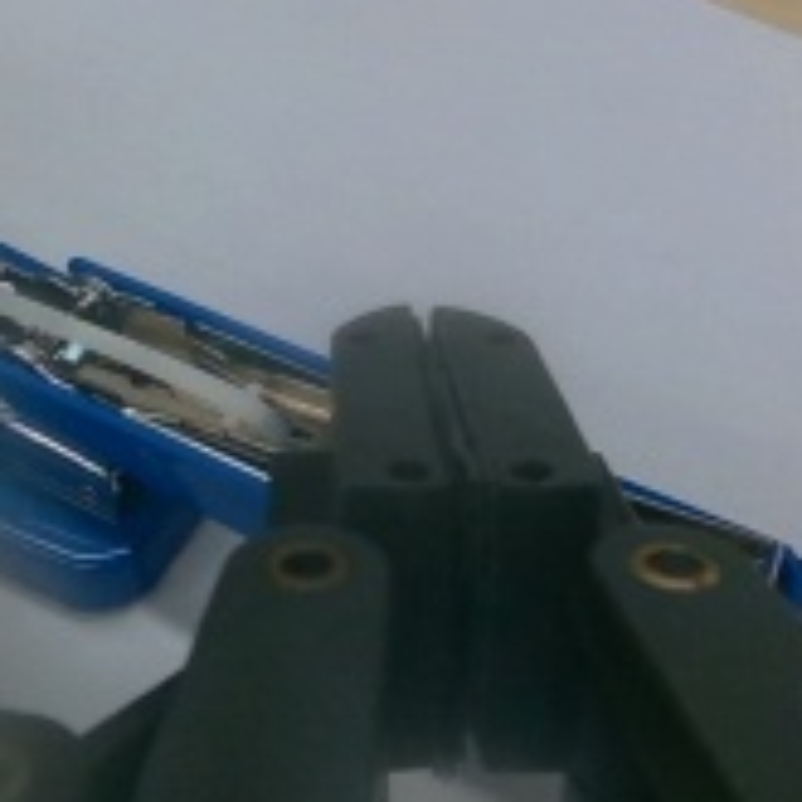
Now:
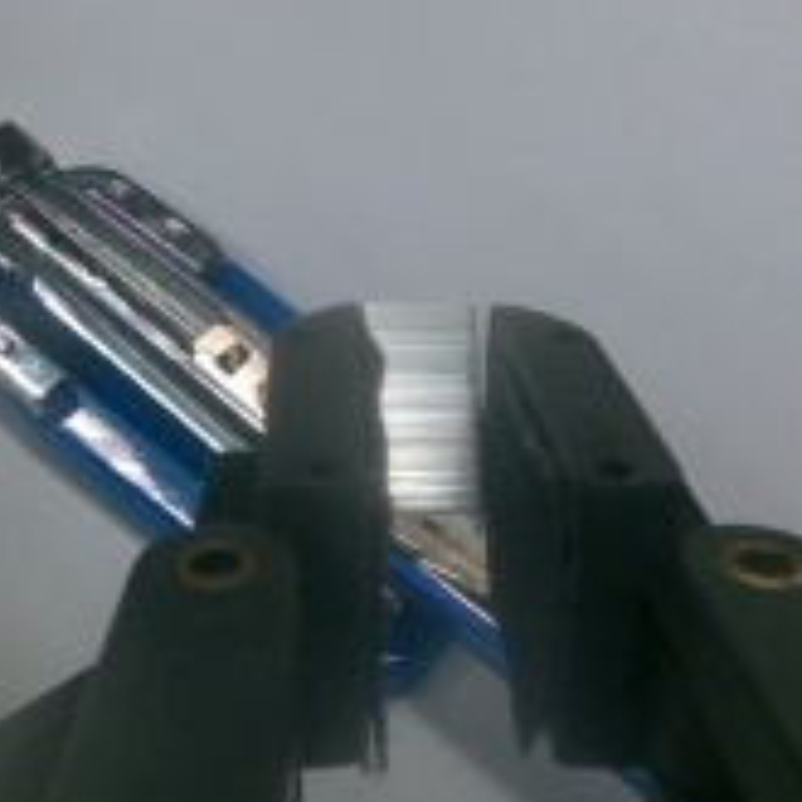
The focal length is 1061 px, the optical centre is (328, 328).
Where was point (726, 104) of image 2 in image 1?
[460, 44]
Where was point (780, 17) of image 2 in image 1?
out of view
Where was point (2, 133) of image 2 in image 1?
out of view
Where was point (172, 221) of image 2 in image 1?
out of view
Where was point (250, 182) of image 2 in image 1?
out of view
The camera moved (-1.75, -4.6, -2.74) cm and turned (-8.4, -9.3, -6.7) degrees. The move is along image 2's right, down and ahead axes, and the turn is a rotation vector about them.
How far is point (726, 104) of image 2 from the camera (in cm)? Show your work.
Same point in image 1: (460, 44)
Lens distortion: small
Without the rotation = (460, 44) rotated by (8.4, 9.3, 6.7) degrees = (697, -115)
Parallax in y = -115 - 104 = -219 px
Pixels from centre = -115 - 328 = -443 px
Depth = (focal length · move down - pixels from centre · move ahead) / parallax = (1061 · (-4.6) - (-443) · (-2.74)) / (-219) = (-4880.6 - 1213.82) / (-219) = -6094.42 / (-219) = 27.8 cm
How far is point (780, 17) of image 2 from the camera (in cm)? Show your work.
Same point in image 1: out of view, so can't triangulate
Depth by eye ≈ 30.0 cm
